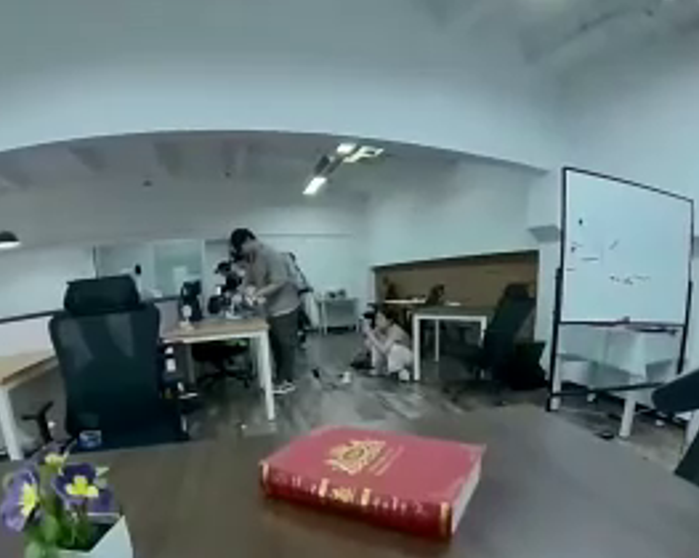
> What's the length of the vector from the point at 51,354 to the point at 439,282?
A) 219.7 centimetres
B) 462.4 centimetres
B
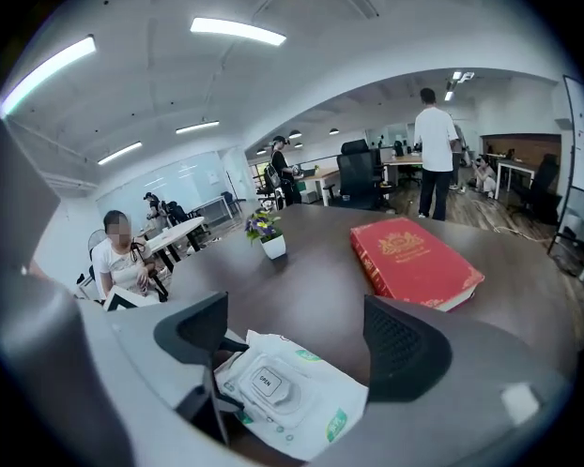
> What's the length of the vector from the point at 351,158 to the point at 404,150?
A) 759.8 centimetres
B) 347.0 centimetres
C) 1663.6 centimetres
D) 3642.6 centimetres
B
